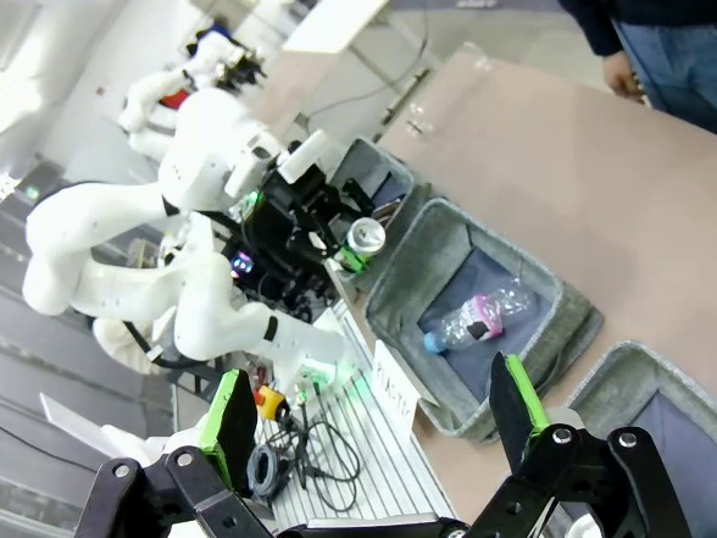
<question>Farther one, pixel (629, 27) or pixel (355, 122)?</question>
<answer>pixel (355, 122)</answer>
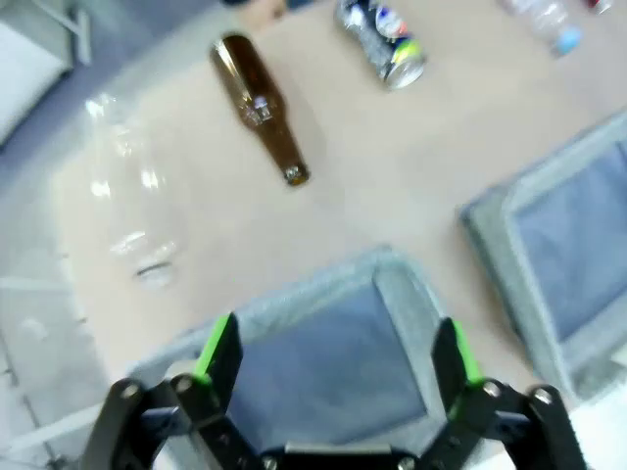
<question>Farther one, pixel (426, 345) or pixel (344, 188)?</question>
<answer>pixel (344, 188)</answer>
